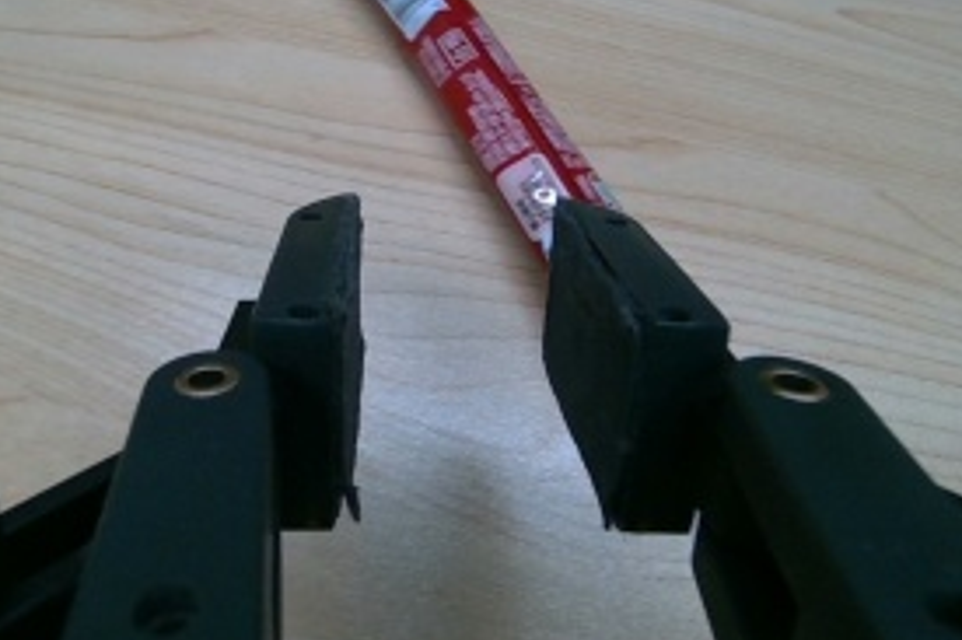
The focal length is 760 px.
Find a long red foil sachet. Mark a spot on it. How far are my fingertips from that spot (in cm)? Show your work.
Where the fingertips would meet: at (454, 281), depth ≈ 11.2 cm
Long red foil sachet: at (477, 82), depth ≈ 16.1 cm
Ahead = object depth - fingertip depth = 16.1 - 11.2 = 4.9 cm
Right of the fingertips ≈ 0.9 cm
Down from the fingertips ≈ -3.9 cm
Distance = √(ahead² + right² + down²) = √(4.9² + 0.9² + (-3.9)²) = 6.3 cm
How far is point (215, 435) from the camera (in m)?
0.063
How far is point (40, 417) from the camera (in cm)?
13.0
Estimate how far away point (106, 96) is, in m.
0.171
